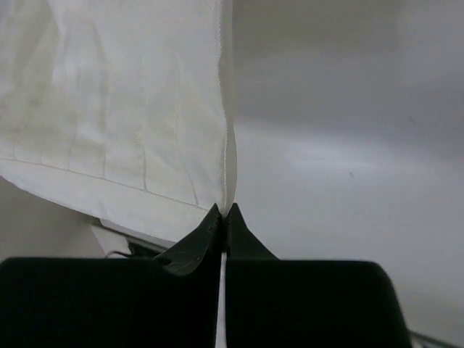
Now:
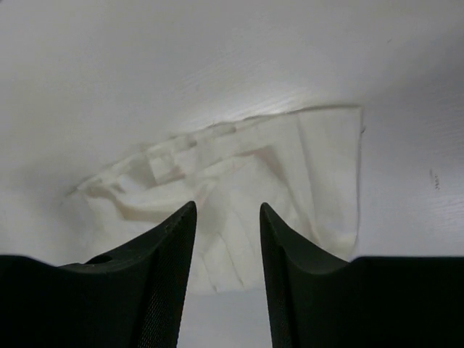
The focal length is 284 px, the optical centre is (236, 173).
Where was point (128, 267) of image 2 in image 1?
on the gripper
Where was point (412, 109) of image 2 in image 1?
out of view
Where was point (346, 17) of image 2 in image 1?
out of view
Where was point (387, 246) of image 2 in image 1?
out of view
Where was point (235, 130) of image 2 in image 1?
out of view
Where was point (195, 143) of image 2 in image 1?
out of view
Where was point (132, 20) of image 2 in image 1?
out of view
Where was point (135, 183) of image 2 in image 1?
out of view
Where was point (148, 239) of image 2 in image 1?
on the gripper
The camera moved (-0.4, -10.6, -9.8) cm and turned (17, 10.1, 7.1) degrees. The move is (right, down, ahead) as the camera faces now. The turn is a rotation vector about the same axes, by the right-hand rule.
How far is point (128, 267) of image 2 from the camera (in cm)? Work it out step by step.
Same point in image 1: it moves with the camera, so can't triangulate
Estimated depth ~ 6.8 cm
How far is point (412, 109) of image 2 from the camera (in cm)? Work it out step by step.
Same point in image 1: out of view, so can't triangulate
Estimated depth ~ 25.0 cm
